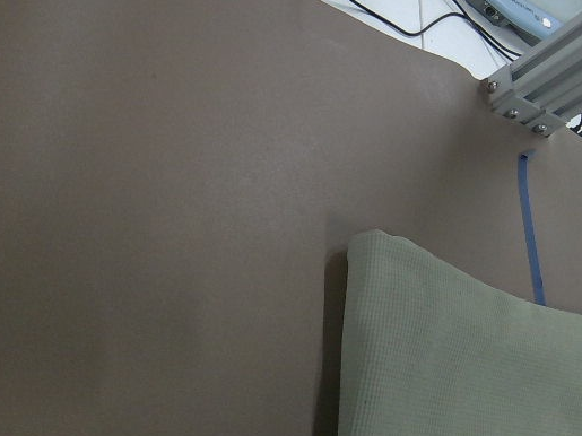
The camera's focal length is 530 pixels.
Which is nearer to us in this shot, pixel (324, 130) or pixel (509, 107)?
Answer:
pixel (324, 130)
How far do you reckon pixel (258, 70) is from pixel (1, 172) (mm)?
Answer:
approx. 151 mm
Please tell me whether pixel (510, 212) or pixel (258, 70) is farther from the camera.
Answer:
pixel (510, 212)
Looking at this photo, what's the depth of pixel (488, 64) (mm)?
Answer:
approx. 641 mm
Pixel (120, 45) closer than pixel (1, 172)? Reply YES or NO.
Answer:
NO
